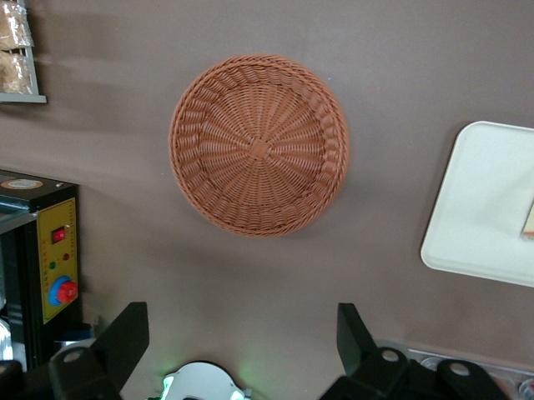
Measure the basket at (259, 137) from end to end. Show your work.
Actual size ~ 28.8 cm
Endpoints: (259, 54), (259, 236)
Size in the image = 236 - 54 = 182 px
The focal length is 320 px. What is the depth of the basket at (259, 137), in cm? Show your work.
Depth = focal length * actual size / size in the image = 320 * 28.8 / 182 = 50.6 cm
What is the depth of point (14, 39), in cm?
52.7
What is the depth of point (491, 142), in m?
0.522
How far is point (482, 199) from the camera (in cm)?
55.0
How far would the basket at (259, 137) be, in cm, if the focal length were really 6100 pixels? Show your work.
Depth = focal length * actual size / size in the image = 6100 * 28.8 / 182 = 965.3 cm
